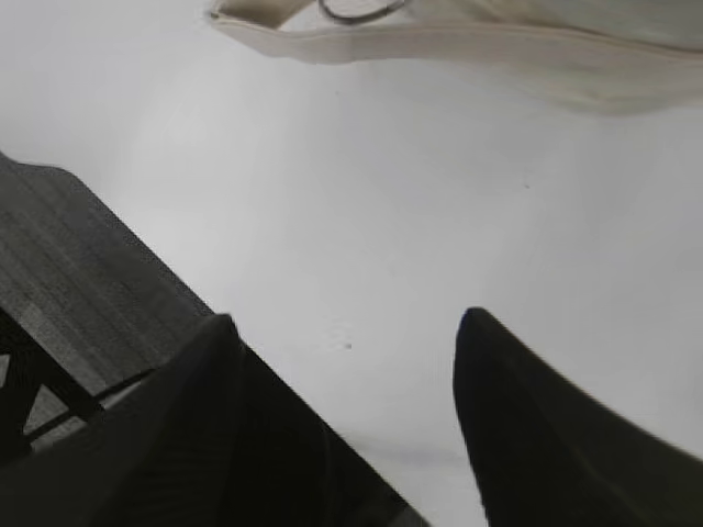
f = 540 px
Query: Find the distance between the point at (656, 460) and the camera. Use mm. Answer in a sentence.
Result: The camera is 66 mm from the point at (656, 460).
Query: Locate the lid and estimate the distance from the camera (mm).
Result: This photo doesn't show any lid.
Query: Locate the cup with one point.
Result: The camera can't see the cup from here.
Query: Where in the image do you see a ruler, and how far from the camera (in mm)?
Result: I can't tell, because I don't see any ruler.
Query: Point to a dark floor, then give the depth in mm.
Result: (77, 264), 1214 mm
